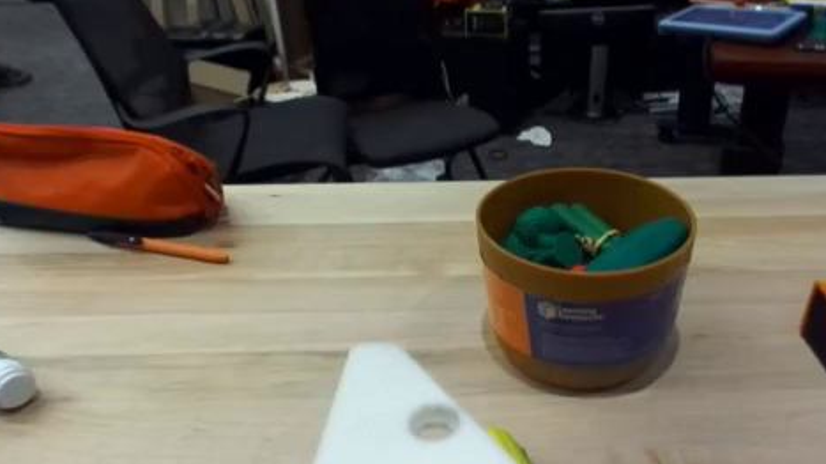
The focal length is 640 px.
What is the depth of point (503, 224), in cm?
44.4
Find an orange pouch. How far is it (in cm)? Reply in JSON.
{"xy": [66, 179], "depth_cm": 57.3}
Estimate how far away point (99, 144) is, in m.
0.562
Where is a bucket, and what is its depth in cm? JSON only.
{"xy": [581, 323], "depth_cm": 36.8}
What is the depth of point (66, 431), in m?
0.385
